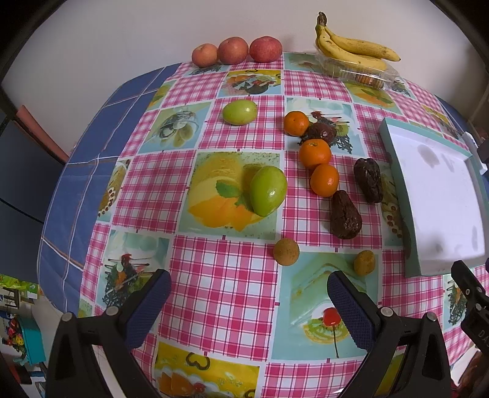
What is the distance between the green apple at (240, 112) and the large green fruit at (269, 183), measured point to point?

0.124 metres.

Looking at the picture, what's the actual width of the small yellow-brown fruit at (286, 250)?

0.025 metres.

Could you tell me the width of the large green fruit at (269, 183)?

0.037 metres.

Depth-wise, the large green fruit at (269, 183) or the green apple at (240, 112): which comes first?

The large green fruit.

